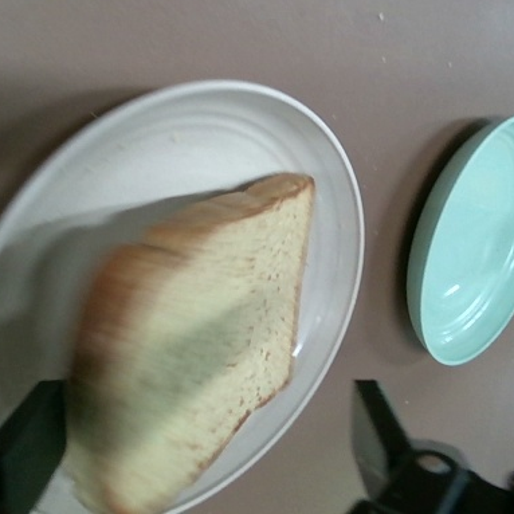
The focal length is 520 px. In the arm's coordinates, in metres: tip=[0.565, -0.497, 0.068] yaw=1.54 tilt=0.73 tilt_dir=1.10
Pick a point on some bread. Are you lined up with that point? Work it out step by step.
Bread: pixel (212, 299)
Going straight down, the gripper lands at: (180, 366)
Offset right in the image ≈ 0.021 m
Offset up in the image ≈ 0.014 m
Image right, in the arm's axes = (cos(yaw), sin(yaw)) = (cos(1.54), sin(1.54)) = (0.031, 1.000)
Image up, in the arm's axes = (-sin(yaw), cos(yaw)) = (-1.000, 0.031)
Move = offset right × image right + offset up × image up = 0.021 × (0.031, 1.000) + 0.014 × (-1.000, 0.031) = (-0.013, 0.021) m
Goal = tip + move = (0.565, -0.497) + (-0.013, 0.021) = (0.552, -0.476) m
Distance to move = √((-0.013)² + 0.021²) = 0.025 m
Lined up (within 0.02 m)? 0.025 ≥ 0.02, so no
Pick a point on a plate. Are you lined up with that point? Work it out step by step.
Plate: pixel (145, 138)
Going straight down, the gripper lands at: (180, 366)
Offset right in the image ≈ 0.023 m, ignoring height (the point only appears left of the landing spot because of the viewpoint)
Offset up in the image ≈ 0.065 m
Image right, in the arm's axes = (cos(yaw), sin(yaw)) = (cos(1.54), sin(1.54)) = (0.031, 1.000)
Image up, in the arm's axes = (-sin(yaw), cos(yaw)) = (-1.000, 0.031)
Move = offset right × image right + offset up × image up = 0.023 × (0.031, 1.000) + 0.065 × (-1.000, 0.031) = (-0.064, 0.025) m
Goal = tip + move = (0.565, -0.497) + (-0.064, 0.025) = (0.501, -0.472) m
Distance to move = √((-0.064)² + 0.025²) = 0.069 m
Lined up (within 0.02 m)? 0.069 ≥ 0.02, so no
